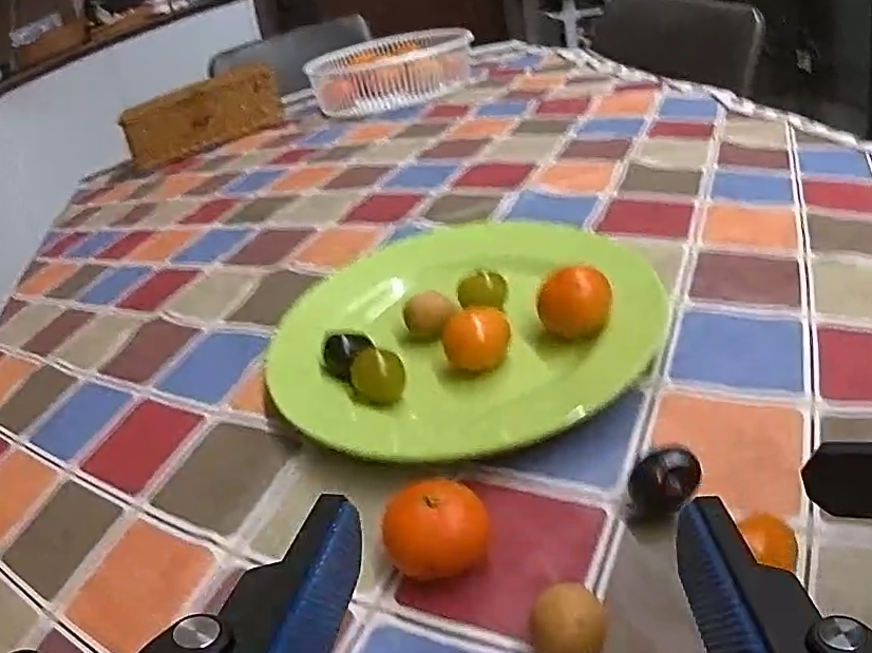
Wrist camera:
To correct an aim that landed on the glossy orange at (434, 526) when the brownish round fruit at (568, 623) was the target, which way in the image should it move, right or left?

Right.

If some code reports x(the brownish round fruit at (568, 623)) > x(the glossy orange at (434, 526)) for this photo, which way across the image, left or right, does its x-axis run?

Right.

